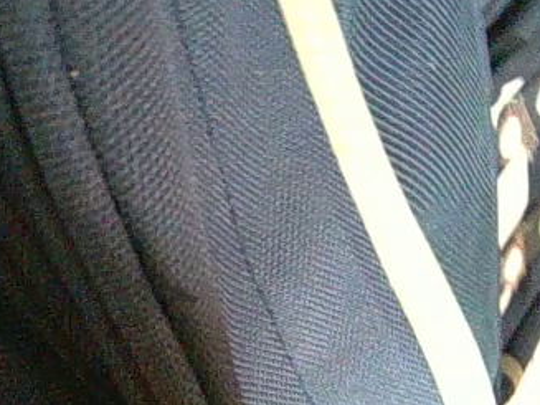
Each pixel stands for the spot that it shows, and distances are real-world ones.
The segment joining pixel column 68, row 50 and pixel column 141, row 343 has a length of three centimetres.
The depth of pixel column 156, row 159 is seven centimetres.
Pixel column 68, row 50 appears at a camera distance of six centimetres.
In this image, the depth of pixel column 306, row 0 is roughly ten centimetres.
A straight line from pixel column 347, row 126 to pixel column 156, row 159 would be five centimetres long.
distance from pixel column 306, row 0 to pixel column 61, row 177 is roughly five centimetres
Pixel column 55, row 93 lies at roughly six centimetres from the camera.
